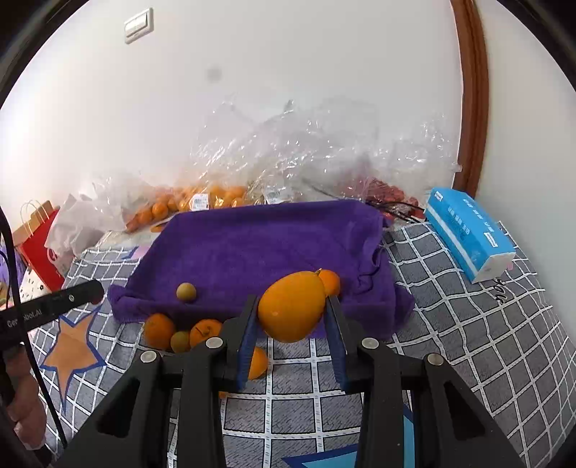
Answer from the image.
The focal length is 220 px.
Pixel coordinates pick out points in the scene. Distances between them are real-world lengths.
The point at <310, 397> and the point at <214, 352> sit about 138 millimeters from each other.
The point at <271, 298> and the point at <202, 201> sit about 374 millimeters from each other.
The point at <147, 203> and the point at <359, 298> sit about 444 millimeters from each other.
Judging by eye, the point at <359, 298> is 236 millimeters from the camera.
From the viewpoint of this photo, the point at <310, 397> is 159 millimeters away.
